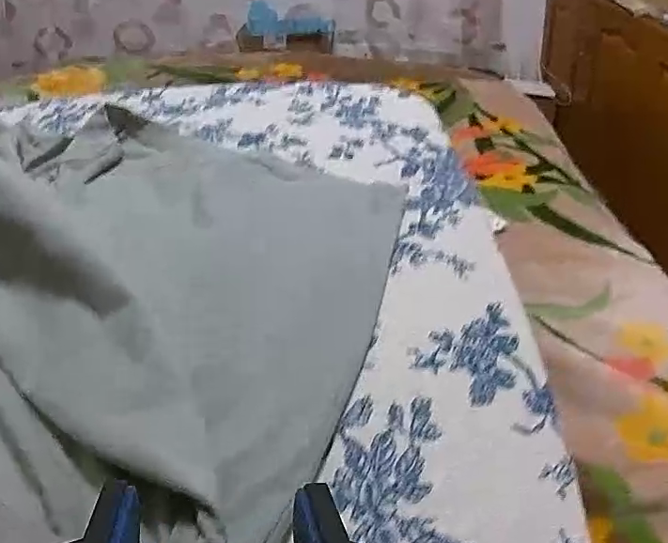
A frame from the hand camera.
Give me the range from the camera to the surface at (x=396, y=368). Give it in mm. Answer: Approximately 223 mm
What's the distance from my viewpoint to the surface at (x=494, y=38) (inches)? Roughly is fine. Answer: Approximately 80 in
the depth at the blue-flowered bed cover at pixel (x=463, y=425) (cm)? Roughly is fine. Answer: Approximately 20 cm
